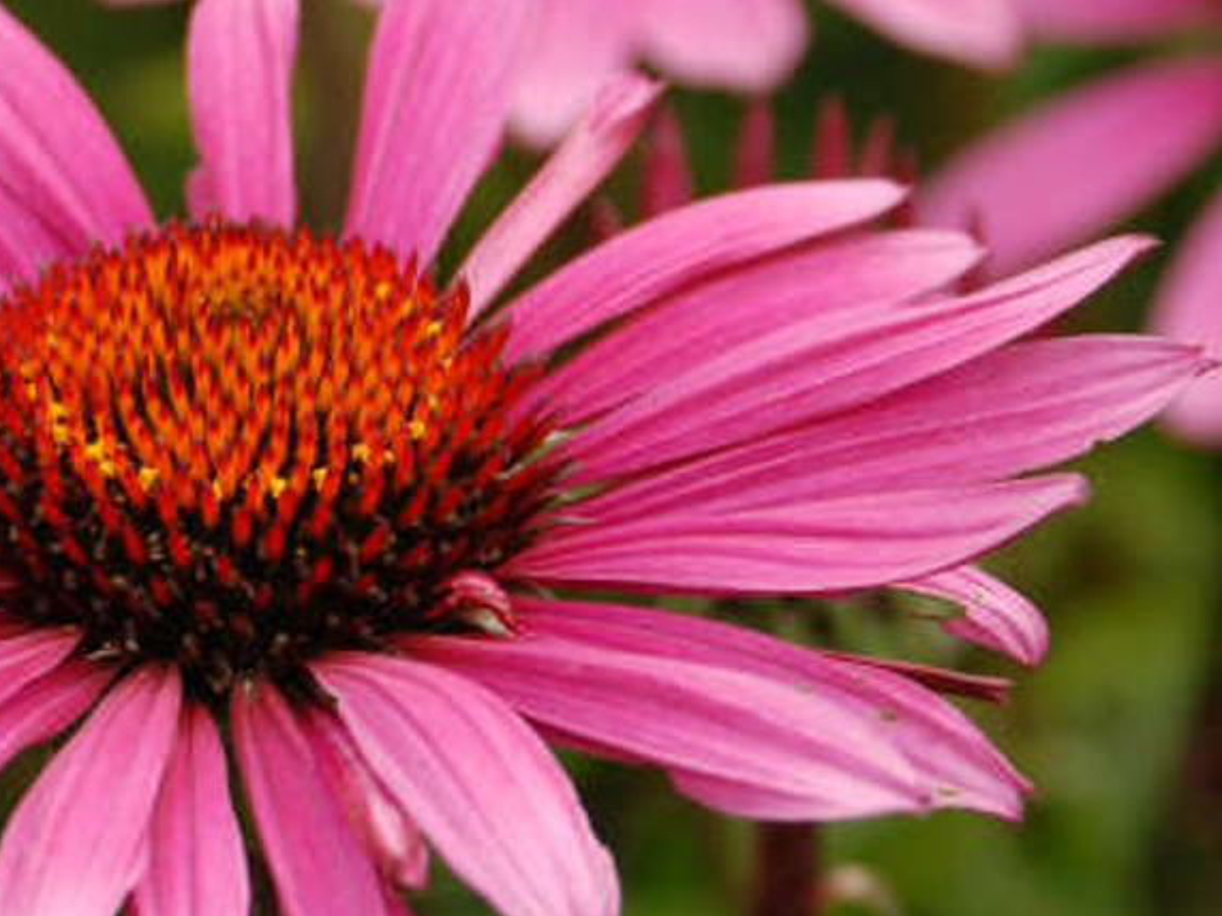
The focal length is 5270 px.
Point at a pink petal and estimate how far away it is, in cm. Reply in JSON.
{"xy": [735, 711], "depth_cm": 28.3}
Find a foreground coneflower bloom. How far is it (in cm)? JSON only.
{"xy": [232, 486], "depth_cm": 31.3}
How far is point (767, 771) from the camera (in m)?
0.28
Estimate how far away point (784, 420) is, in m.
0.30
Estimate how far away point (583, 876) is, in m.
0.28
